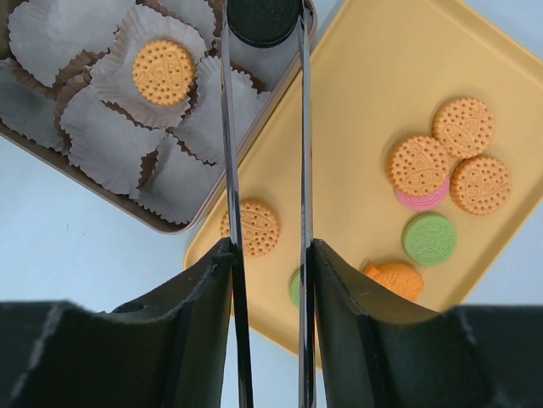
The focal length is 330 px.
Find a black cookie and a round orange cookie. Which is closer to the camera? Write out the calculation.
Black cookie: pixel (263, 23), depth ≈ 19.2 cm
Round orange cookie: pixel (419, 161), depth ≈ 25.6 cm
Compare the depths: 19.2 < 25.6
Answer: black cookie
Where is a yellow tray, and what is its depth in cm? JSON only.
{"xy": [391, 59], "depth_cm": 26.1}
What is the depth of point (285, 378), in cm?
30.7
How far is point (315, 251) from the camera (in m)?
0.126
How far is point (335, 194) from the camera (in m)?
0.278
